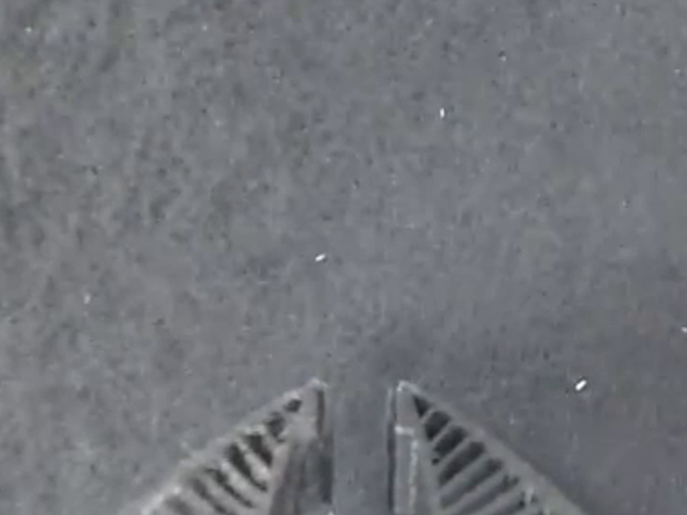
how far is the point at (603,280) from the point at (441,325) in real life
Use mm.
31
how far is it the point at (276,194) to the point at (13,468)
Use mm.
72
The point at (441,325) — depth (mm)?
151
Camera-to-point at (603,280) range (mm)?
148
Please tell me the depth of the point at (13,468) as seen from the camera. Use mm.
160
